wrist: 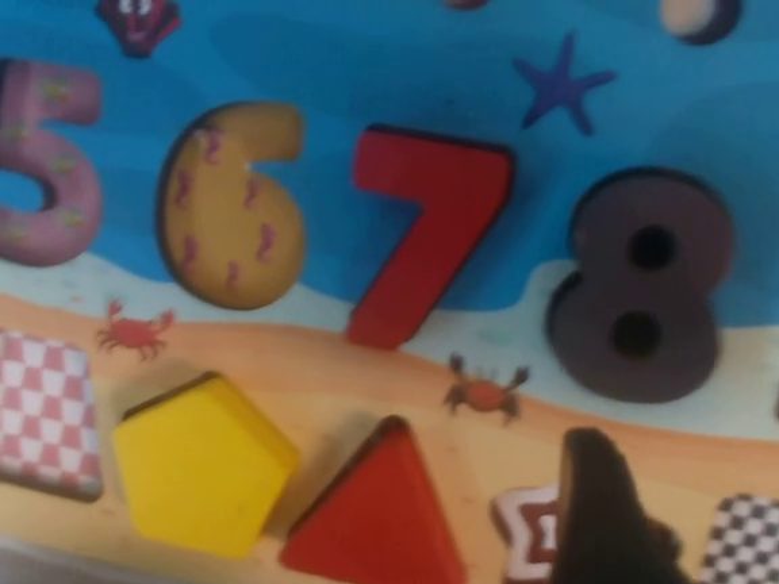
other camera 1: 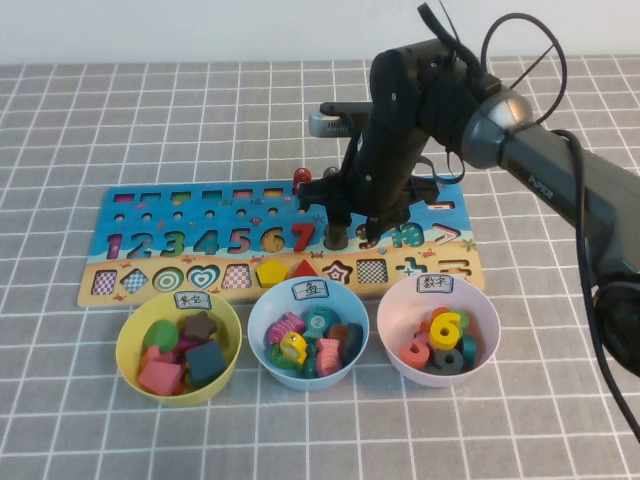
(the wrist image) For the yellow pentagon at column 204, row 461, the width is 3.5 cm.
